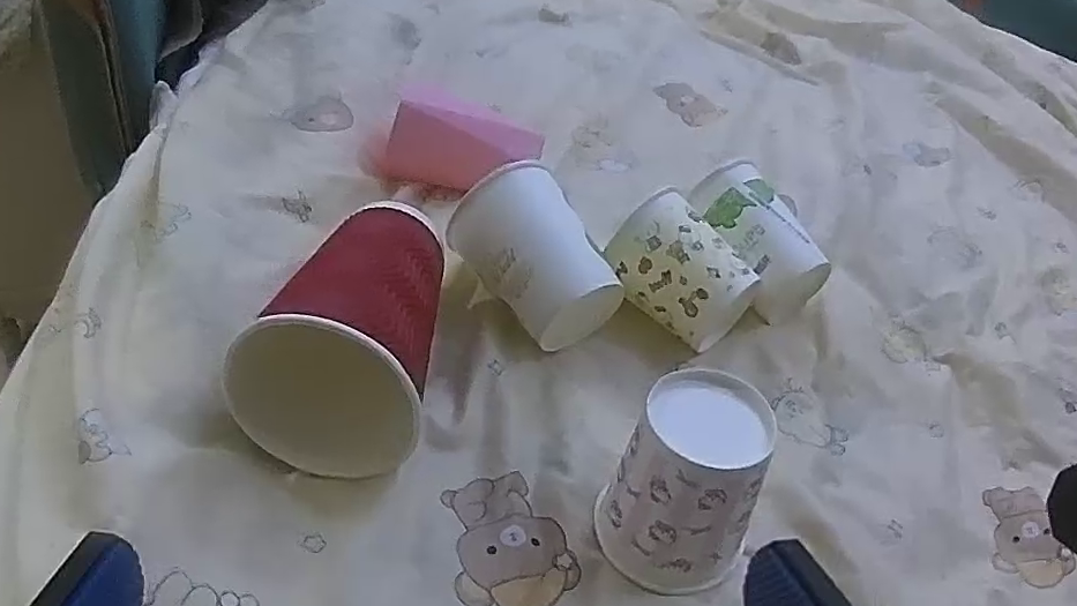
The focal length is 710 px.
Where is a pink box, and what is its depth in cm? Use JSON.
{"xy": [460, 136], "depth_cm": 44.5}
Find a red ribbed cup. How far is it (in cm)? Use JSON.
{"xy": [348, 343], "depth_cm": 26.6}
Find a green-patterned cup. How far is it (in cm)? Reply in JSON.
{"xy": [683, 268], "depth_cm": 35.1}
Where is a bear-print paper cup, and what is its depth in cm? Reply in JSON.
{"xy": [683, 483], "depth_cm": 24.2}
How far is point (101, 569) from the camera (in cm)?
9.2
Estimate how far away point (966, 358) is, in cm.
37.2
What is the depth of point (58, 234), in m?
0.84
